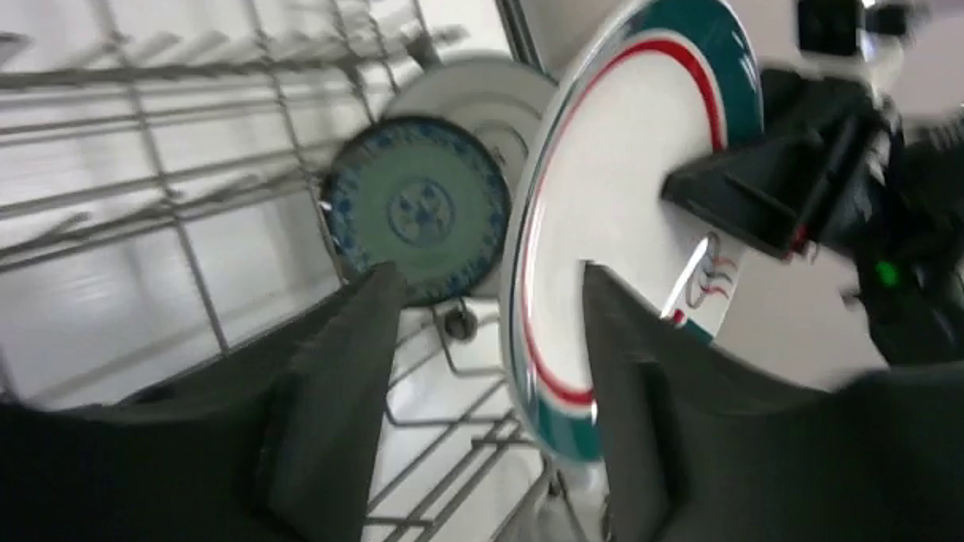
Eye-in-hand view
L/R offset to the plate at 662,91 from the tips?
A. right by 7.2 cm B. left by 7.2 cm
A
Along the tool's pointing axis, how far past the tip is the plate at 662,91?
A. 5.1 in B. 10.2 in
A
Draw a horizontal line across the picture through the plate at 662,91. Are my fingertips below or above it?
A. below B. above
A
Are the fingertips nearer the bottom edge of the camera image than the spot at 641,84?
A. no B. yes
B
